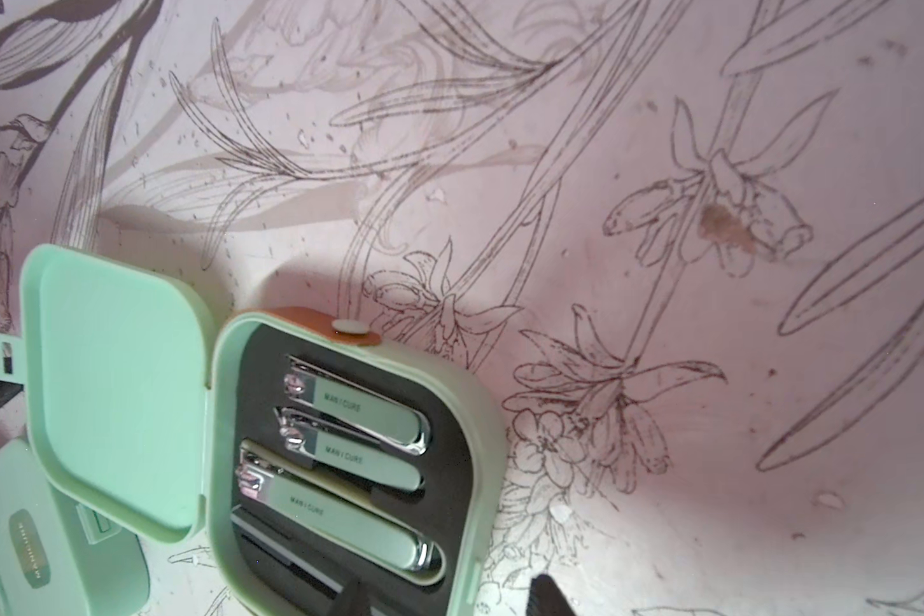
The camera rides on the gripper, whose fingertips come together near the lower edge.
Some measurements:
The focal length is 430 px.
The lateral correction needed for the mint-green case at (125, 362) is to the left.
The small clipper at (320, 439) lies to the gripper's left.
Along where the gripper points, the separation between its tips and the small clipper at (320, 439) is 0.049 m.
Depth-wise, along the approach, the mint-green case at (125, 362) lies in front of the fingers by 0.092 m.
